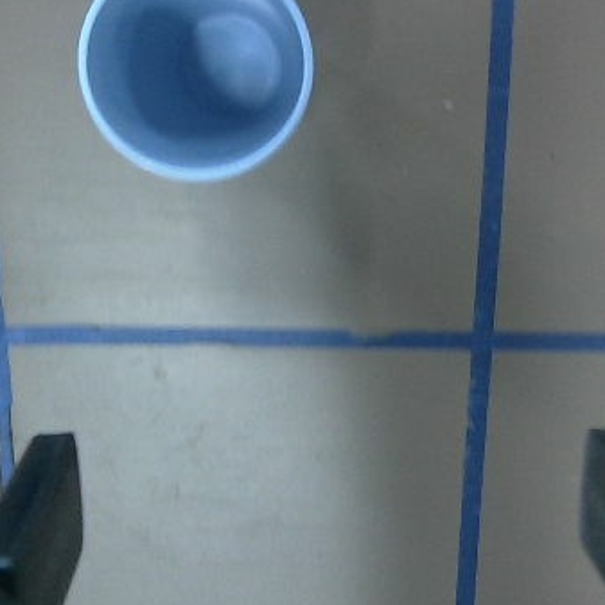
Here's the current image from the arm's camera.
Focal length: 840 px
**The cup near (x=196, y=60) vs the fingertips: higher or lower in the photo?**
Higher

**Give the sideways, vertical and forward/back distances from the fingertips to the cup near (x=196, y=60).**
Left by 5.0 cm, up by 7.5 cm and forward by 24.0 cm

